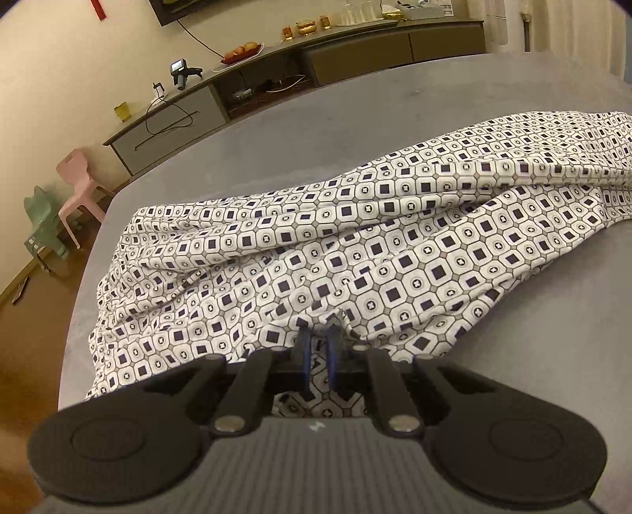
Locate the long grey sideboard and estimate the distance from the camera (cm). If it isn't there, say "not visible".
x=276, y=67, 134 centimeters
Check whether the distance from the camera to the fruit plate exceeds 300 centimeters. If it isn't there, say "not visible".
Nope
